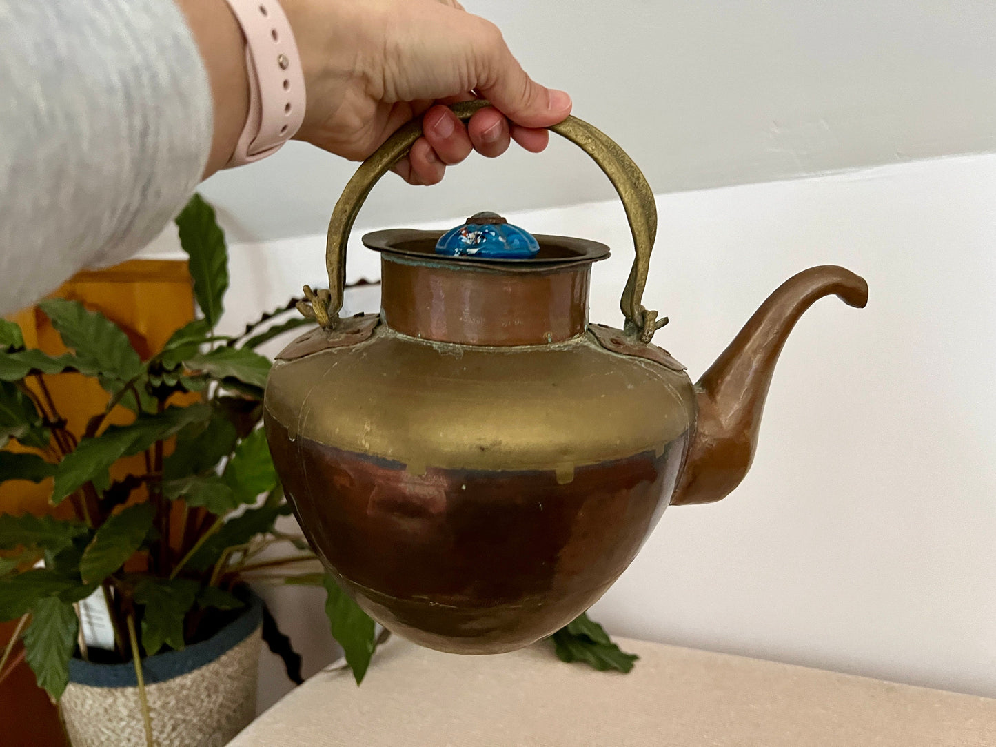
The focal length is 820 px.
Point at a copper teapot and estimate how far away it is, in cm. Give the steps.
Pixel: (504, 420)
Edge pixels: (290, 500), (863, 286)
Apparent size = sqrt((863 - 290)^2 + (500 - 286)^2) = 612 px
True size ≈ 23.8 cm
Distance = focal length * true size / apparent size = 820 * 23.8 / 612 = 31.9 cm
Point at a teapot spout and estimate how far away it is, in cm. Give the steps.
Pixel: (751, 382)
Edge pixels: (677, 504), (825, 265)
Apparent size = sqrt((825 - 677)^2 + (504 - 265)^2) = 281 px
True size ≈ 12.5 cm
Distance = focal length * true size / apparent size = 820 * 12.5 / 281 = 36.5 cm
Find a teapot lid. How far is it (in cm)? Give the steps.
Pixel: (486, 245)
Edge pixels: (362, 239), (608, 251)
Apparent size = sqrt((608 - 362)^2 + (251 - 239)^2) = 246 px
True size ≈ 10.4 cm
Distance = focal length * true size / apparent size = 820 * 10.4 / 246 = 34.7 cm
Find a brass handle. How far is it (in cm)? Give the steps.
Pixel: (568, 129)
Edge pixels: (335, 210), (655, 213)
Apparent size = sqrt((655 - 335)^2 + (213 - 210)^2) = 320 px
True size ≈ 13.8 cm
Distance = focal length * true size / apparent size = 820 * 13.8 / 320 = 35.4 cm
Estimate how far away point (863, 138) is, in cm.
53.8
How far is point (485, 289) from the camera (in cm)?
32.4
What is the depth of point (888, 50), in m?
0.475
